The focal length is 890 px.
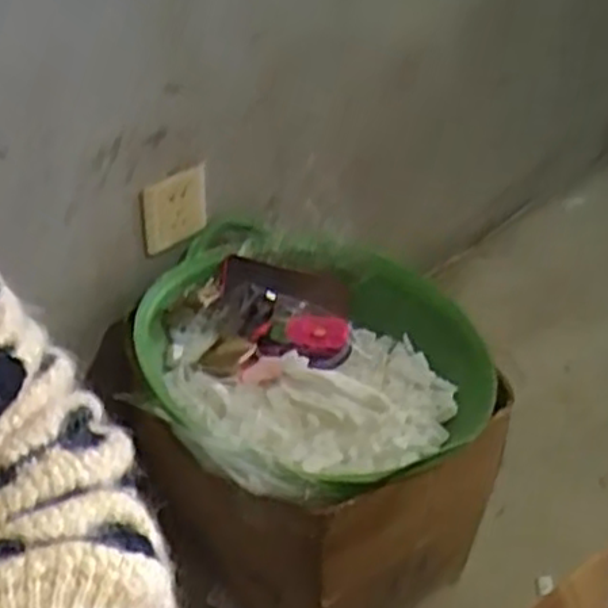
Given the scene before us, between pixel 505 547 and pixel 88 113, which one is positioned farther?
pixel 505 547

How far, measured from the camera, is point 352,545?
0.847 meters

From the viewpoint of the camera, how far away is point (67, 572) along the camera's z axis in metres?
0.249

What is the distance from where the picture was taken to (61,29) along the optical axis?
0.779 metres

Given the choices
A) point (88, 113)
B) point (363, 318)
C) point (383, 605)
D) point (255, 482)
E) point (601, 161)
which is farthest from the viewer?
point (601, 161)

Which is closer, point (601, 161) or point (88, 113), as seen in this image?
point (88, 113)

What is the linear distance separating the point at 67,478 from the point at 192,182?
0.737 m

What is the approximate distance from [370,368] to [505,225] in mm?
739

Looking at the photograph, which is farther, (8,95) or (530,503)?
(530,503)

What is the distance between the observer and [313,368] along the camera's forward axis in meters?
0.948

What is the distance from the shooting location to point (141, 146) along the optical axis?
939 mm

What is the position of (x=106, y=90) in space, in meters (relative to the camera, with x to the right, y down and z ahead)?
(-0.182, -0.197, 0.835)

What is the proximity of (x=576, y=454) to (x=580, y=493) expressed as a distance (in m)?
0.065

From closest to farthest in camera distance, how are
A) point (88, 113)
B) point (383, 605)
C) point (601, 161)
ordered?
point (88, 113) → point (383, 605) → point (601, 161)

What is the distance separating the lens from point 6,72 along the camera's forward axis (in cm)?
79.6

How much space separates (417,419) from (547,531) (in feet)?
1.131

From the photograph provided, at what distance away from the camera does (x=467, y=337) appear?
3.341ft

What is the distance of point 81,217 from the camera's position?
0.916 metres

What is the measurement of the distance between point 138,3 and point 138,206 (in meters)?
0.266

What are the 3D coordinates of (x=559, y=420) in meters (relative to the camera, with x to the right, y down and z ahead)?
(0.383, 0.174, 1.318)

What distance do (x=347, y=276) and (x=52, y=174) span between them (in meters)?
0.387

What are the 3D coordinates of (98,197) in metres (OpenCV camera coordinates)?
(-0.213, -0.110, 0.931)

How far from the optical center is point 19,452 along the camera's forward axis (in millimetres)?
273
